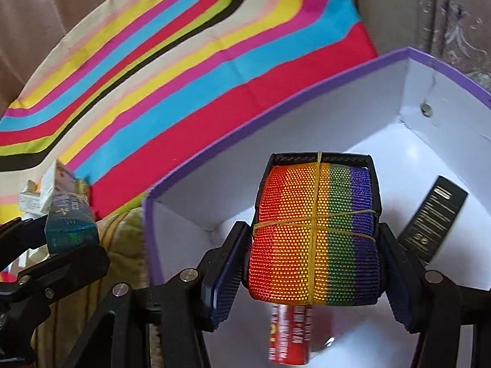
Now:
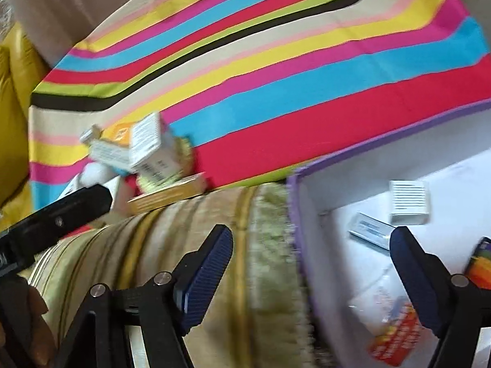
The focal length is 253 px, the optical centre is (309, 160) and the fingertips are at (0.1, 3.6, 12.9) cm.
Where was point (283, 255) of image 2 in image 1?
[138, 272]
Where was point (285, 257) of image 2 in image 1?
[139, 274]
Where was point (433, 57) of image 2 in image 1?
[296, 44]
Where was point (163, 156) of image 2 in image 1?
[61, 198]
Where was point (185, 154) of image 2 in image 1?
[81, 194]
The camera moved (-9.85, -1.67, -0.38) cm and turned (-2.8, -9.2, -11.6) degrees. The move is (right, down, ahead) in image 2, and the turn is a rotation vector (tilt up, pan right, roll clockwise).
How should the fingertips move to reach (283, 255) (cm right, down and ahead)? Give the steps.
In image 1: (138, 272)
Lens distortion: too large to triangulate
Depth by eye ≈ 16.8 cm
Right of the camera ≈ -1.8 cm
Down from the camera ≈ 6.7 cm
From the fingertips = (right, down, depth) − fingertips = (-1.8, 6.7, 16.8) − (0.1, 3.6, 12.9) = (-1.9, 3.1, 3.9) cm
Between the fingers? no
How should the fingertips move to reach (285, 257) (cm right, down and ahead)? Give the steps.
In image 1: (139, 274)
Lens distortion: too large to triangulate
Depth by eye ≈ 16.7 cm
Right of the camera ≈ -1.7 cm
Down from the camera ≈ 6.8 cm
From the fingertips = (right, down, depth) − fingertips = (-1.7, 6.8, 16.7) − (0.1, 3.6, 12.9) = (-1.8, 3.2, 3.8) cm
Between the fingers? no
